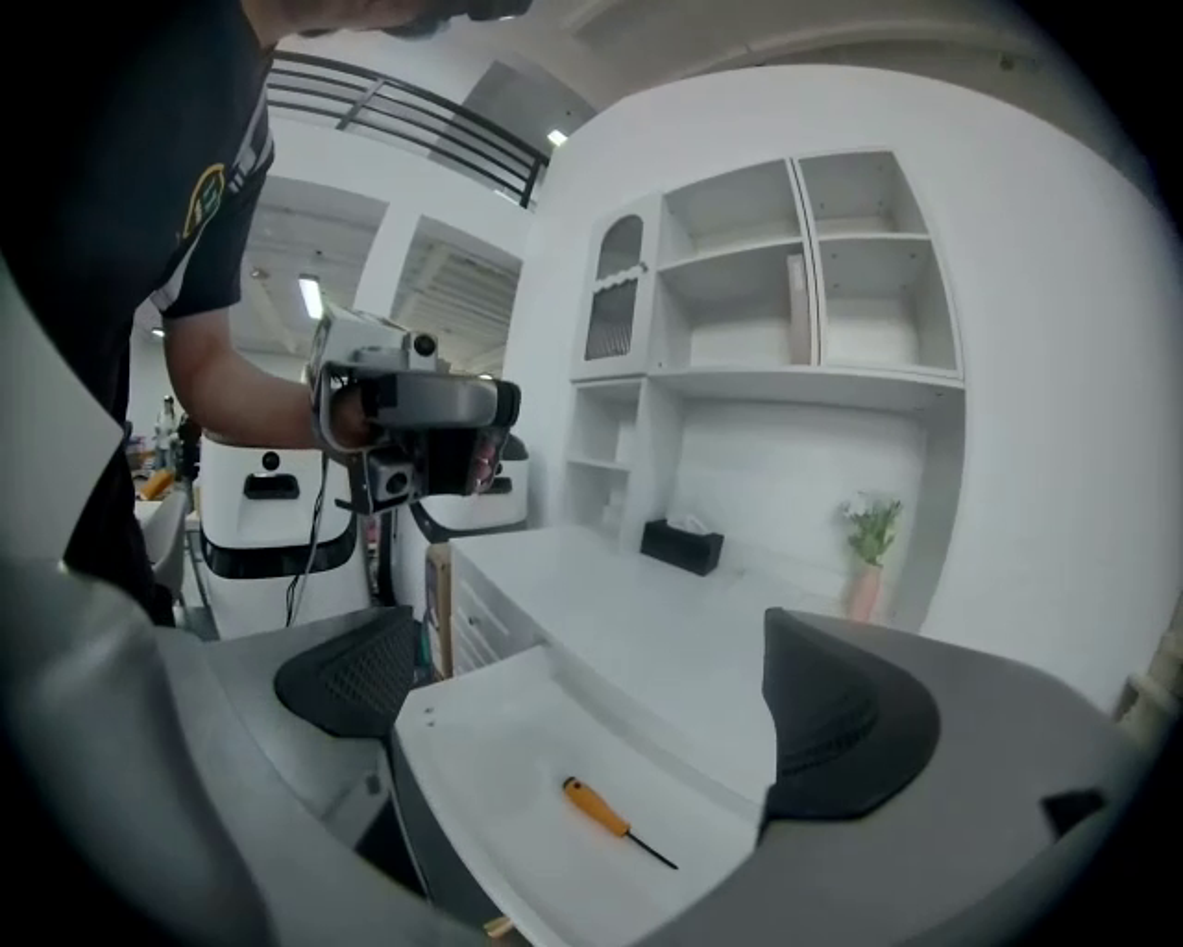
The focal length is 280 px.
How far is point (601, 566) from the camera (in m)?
0.68
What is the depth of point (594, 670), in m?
0.33
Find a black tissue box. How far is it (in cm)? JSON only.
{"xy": [688, 550], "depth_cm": 70.6}
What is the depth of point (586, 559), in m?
0.71
